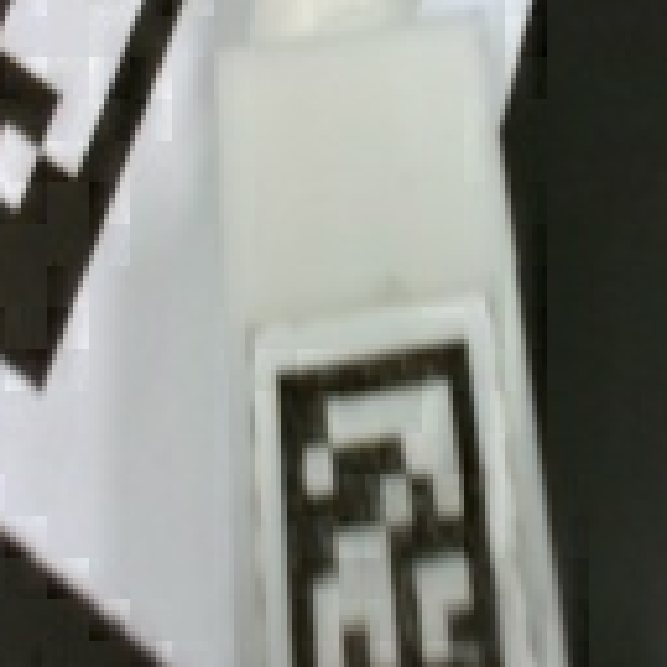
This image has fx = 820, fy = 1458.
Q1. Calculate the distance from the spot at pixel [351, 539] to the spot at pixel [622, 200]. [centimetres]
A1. 6.2

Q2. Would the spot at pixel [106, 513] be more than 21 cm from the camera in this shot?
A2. No

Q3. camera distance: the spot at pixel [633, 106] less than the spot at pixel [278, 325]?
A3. No

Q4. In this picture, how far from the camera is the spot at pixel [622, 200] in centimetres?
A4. 12.3

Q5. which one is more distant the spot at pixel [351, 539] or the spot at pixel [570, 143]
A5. spot at pixel [570, 143]

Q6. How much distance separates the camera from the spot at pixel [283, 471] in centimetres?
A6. 8.4

